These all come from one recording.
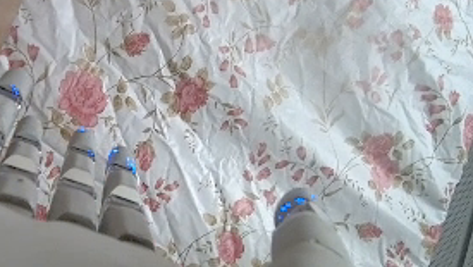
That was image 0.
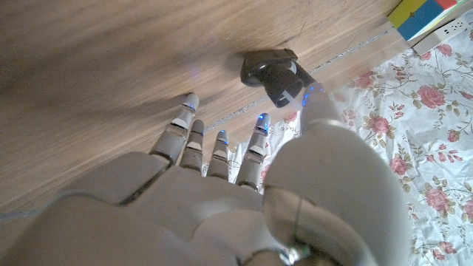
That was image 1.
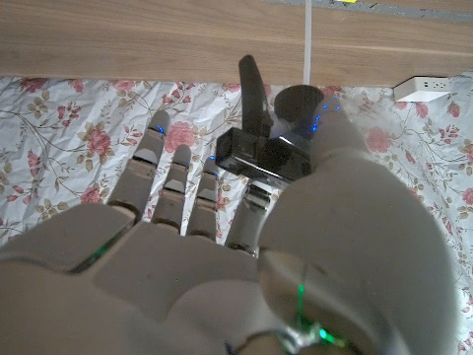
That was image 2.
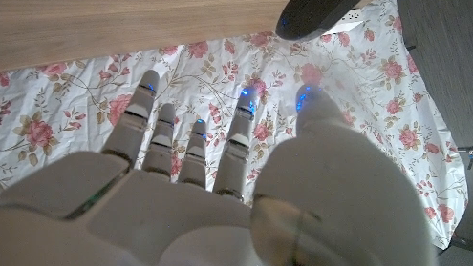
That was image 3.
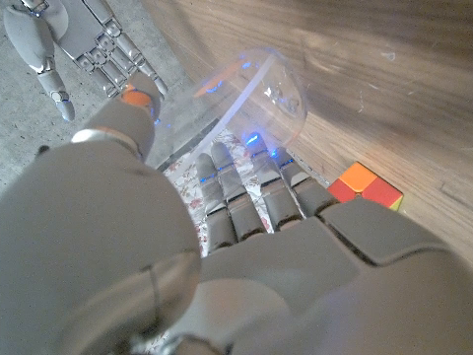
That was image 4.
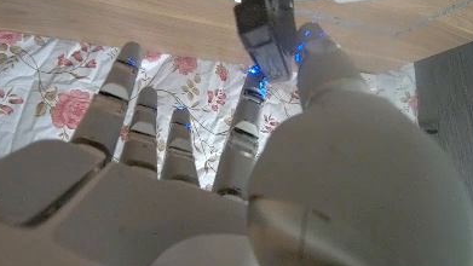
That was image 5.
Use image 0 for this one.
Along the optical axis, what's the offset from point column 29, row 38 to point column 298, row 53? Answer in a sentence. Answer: Depth-wise, point column 298, row 53 exceeds point column 29, row 38 by 0.191 m.
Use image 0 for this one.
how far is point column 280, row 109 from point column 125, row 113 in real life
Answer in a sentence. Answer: The estimated distance from point column 280, row 109 to point column 125, row 113 is 0.262 m.
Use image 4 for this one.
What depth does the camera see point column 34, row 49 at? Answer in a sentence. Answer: The distance from the camera to point column 34, row 49 is 0.293 m.
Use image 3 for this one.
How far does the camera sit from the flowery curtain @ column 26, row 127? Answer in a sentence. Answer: From where the picture was taken, the flowery curtain @ column 26, row 127 is about 0.455 m away.
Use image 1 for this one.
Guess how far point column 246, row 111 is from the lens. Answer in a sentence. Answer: In camera coordinates, point column 246, row 111 has a depth of 0.305 m.
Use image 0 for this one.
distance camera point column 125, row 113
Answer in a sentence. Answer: Point column 125, row 113 has a depth from the camera of 0.580 m.
